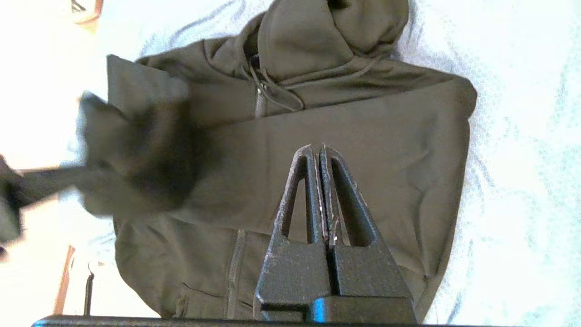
Quick check: how far is the garment at 386,135 from the spot at 135,77? (in metres)
Answer:
0.398 m.
camera to the garment at 386,135 distance pls
(in metres)
Answer:
0.373 m.
Is the spot at 548,158 out past 0.2 m from the camera? (yes/no)
Answer:
Yes.
is the spot at 135,77 nearer to camera compared to the spot at 526,157
(yes/no)
Answer:
No.
